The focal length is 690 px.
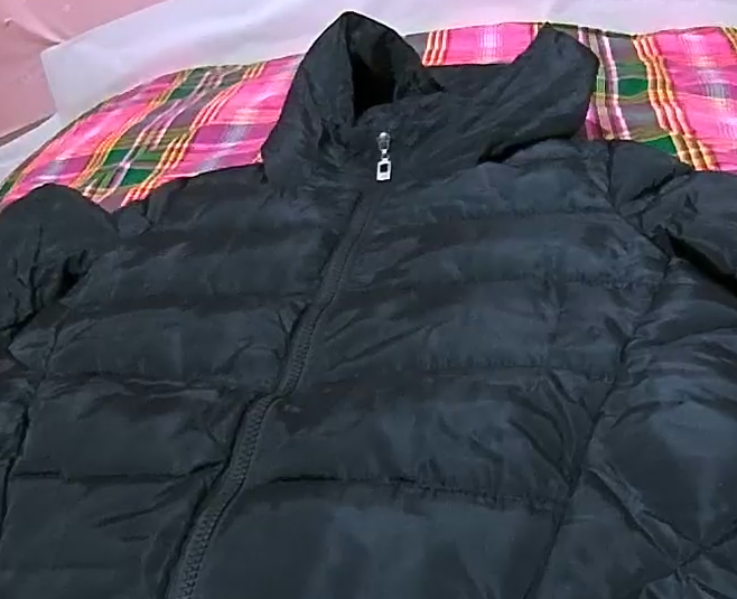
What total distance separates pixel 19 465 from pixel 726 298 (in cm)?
37.6

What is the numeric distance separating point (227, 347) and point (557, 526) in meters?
0.209

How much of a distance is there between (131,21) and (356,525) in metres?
1.081

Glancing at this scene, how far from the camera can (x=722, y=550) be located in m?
0.200

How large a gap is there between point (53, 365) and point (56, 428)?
66 mm

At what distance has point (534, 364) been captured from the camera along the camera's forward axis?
0.303 metres

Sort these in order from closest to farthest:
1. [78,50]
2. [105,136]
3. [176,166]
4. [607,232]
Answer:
[607,232] → [176,166] → [105,136] → [78,50]

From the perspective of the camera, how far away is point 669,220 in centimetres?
38.1

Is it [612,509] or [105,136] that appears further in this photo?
[105,136]

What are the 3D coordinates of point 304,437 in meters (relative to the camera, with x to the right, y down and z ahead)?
(-0.028, 0.056, 0.285)

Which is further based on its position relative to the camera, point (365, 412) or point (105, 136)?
point (105, 136)

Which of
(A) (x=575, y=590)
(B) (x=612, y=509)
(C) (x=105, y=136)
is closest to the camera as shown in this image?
(A) (x=575, y=590)

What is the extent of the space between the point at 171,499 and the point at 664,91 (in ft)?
2.170

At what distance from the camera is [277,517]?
0.246 meters

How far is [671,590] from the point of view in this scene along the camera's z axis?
0.194 metres

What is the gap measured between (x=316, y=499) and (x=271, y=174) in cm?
36.0

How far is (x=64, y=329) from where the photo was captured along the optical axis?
1.393ft

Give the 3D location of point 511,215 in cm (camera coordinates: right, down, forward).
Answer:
(8.8, -5.5, 43.2)

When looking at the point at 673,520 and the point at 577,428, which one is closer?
the point at 673,520

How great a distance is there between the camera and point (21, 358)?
0.414 meters

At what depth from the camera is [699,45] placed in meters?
0.795

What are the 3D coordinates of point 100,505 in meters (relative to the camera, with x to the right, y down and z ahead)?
(-0.123, 0.084, 0.283)

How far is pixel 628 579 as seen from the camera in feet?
0.667
